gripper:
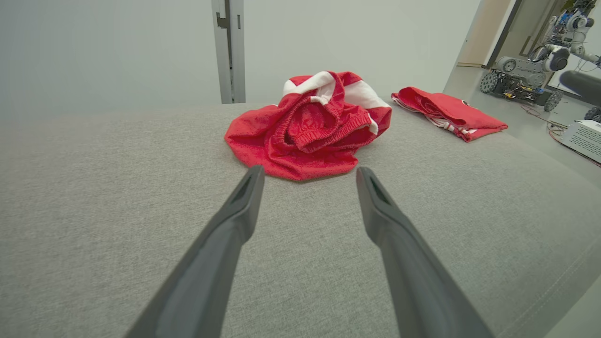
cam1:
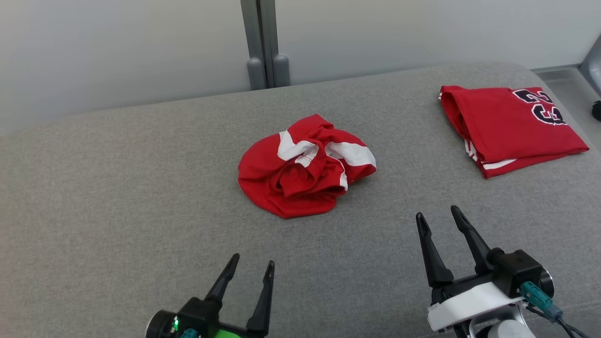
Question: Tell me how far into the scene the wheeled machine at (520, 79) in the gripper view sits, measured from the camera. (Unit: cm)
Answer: 212.4 cm

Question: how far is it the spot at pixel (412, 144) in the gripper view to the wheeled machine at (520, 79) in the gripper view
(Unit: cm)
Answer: 274.0 cm

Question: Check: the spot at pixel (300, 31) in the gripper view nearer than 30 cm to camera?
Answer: no

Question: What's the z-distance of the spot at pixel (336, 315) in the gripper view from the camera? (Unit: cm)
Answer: 16.7 cm

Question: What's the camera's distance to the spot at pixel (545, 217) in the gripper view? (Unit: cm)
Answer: 28.4 cm

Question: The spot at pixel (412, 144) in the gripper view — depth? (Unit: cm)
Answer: 36.7 cm

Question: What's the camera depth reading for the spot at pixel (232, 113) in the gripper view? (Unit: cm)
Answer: 40.2 cm

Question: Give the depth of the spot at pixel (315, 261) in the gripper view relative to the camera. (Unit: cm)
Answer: 19.3 cm

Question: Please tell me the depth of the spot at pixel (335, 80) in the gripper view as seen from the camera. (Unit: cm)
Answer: 27.2 cm

